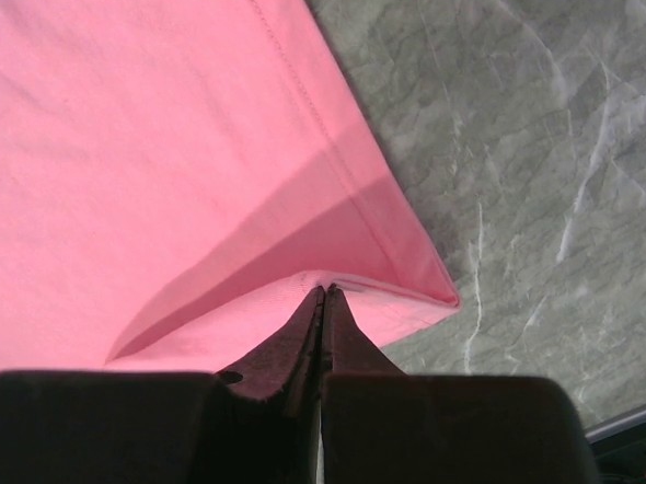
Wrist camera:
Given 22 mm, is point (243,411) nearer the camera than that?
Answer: No
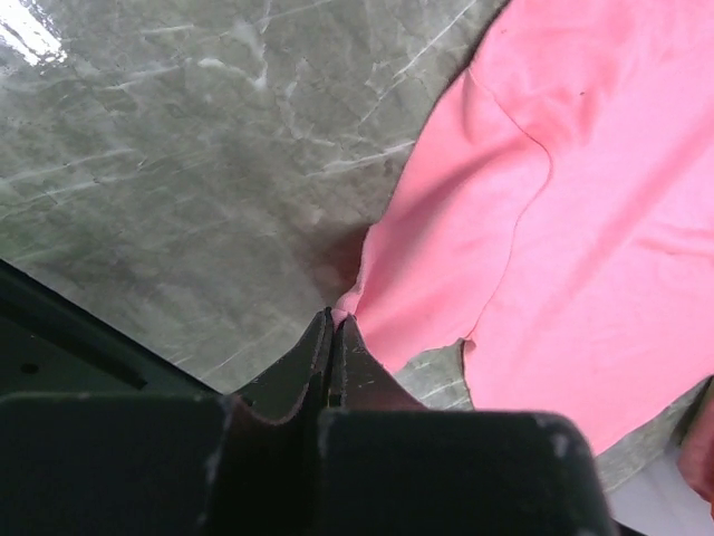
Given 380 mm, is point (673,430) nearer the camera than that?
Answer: No
